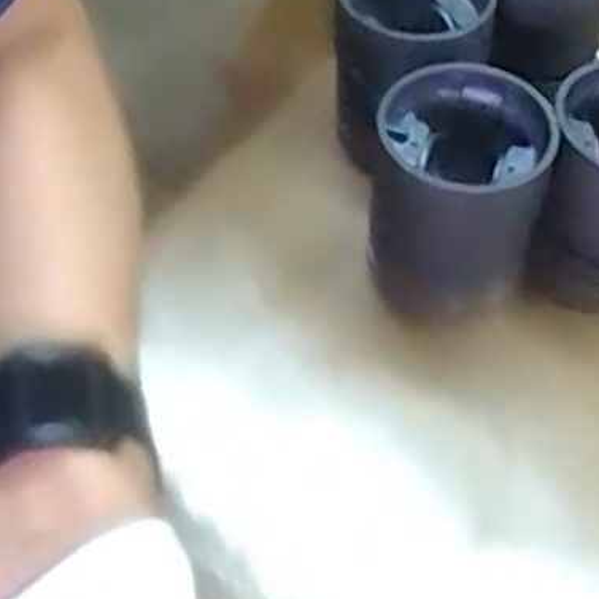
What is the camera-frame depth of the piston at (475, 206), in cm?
55.8
